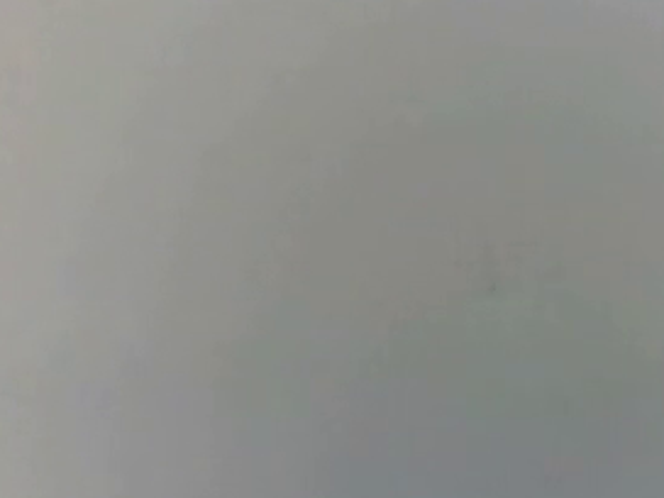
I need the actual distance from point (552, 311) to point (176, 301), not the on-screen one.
Roughly 6.4 in.
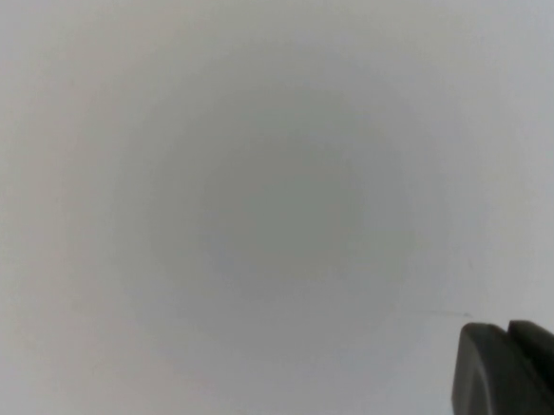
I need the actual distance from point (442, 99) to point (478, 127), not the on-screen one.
Roughly 2.2 in.
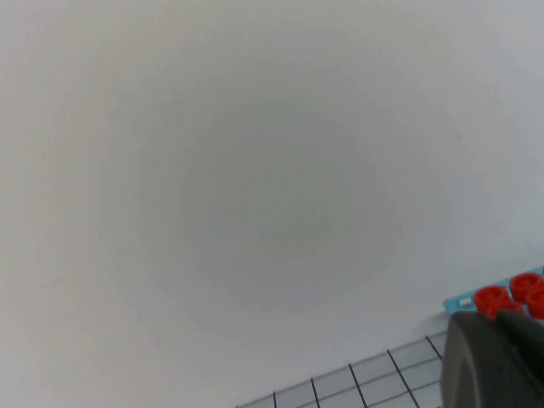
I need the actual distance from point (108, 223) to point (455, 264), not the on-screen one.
Roughly 15.1 in.
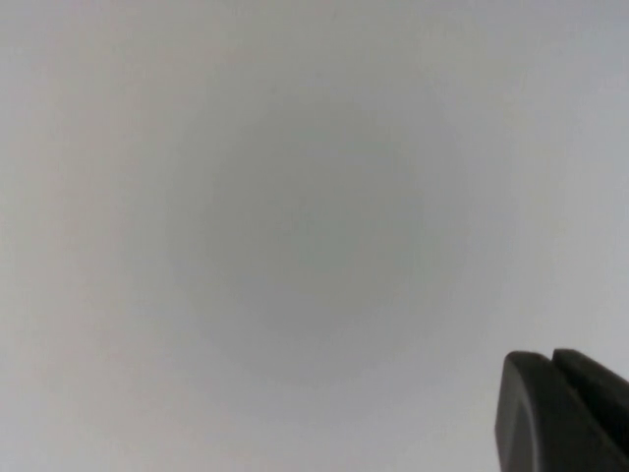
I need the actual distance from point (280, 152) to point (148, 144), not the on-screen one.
Roughly 3.2 in.
